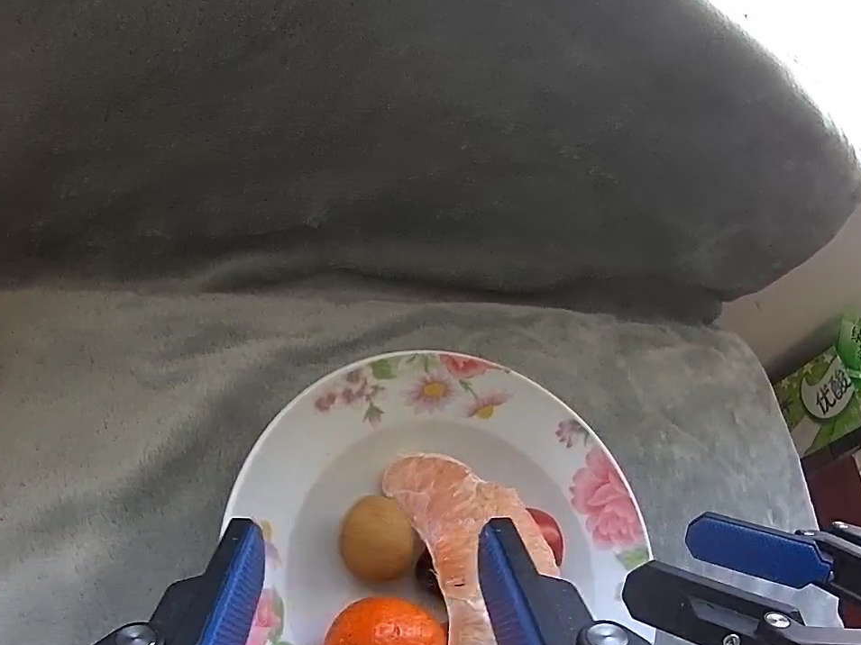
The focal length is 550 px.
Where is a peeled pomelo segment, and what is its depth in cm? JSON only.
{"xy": [444, 499], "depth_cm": 19.2}
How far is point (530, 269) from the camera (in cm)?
29.6
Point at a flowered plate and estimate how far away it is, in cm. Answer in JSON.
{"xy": [329, 446], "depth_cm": 19.6}
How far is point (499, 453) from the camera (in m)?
0.229
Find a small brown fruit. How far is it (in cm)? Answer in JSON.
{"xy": [380, 544], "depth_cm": 18.5}
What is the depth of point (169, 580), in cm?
17.2
